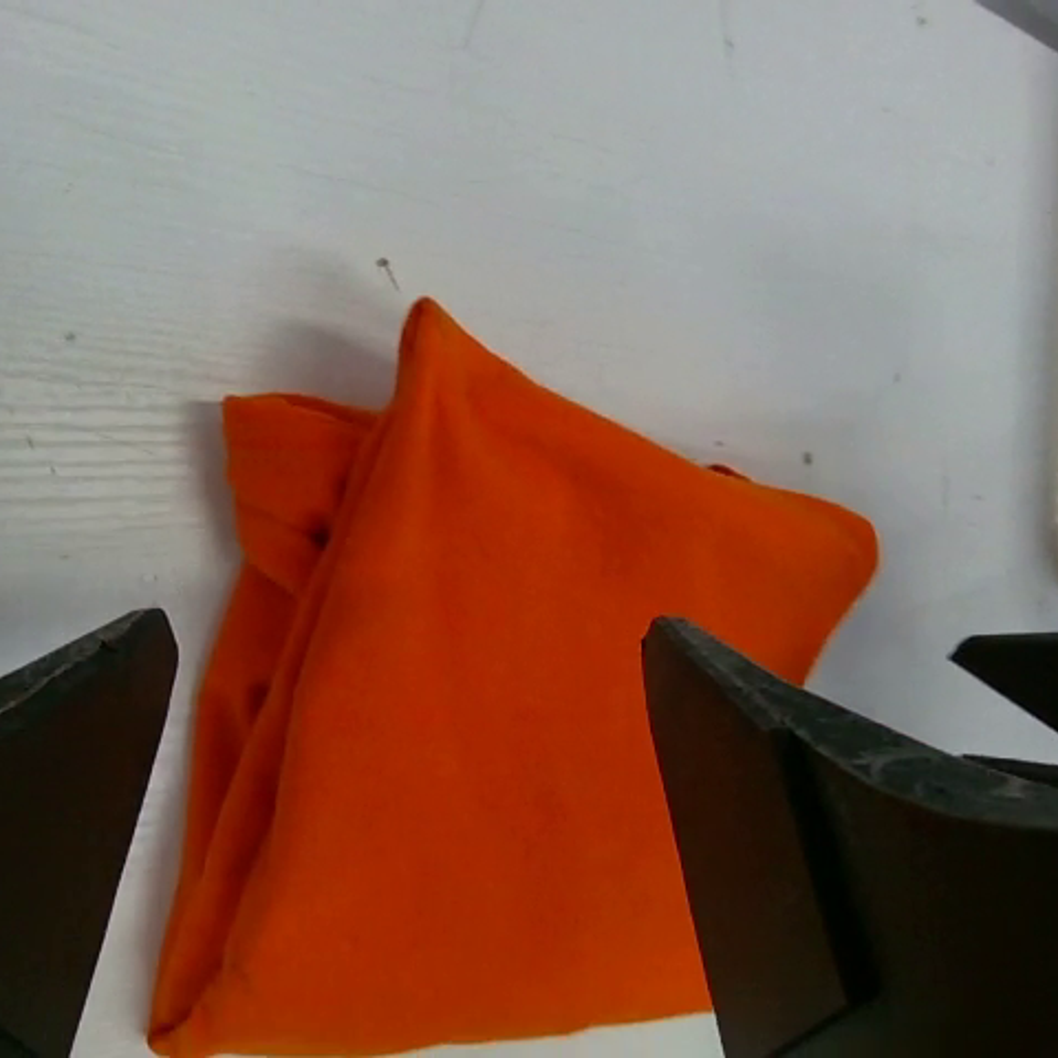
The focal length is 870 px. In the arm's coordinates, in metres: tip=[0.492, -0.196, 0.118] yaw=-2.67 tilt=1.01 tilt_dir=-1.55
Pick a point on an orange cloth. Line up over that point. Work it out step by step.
Orange cloth: at (430, 858)
Spot straight below the gripper: (214, 595)
Offset right in the image ≈ 0.047 m
Offset up in the image ≈ -0.069 m
Image right, in the arm's axes = (cos(yaw), sin(yaw)) = (cos(-2.67), sin(-2.67)) = (-0.891, -0.454)
Image up, in the arm's axes = (-sin(yaw), cos(yaw)) = (0.454, -0.891)
Move = offset right · image right + offset up · image up = 0.047 · (-0.891, -0.454) + (-0.069) · (0.454, -0.891) = (-0.073, 0.040) m
Goal = tip + move = (0.492, -0.196) + (-0.073, 0.040) = (0.419, -0.156) m
Length of the move = √((-0.073)² + 0.040²) = 0.083 m
Already lined up (within 0.02 m)? 0.083 ≥ 0.02, so no
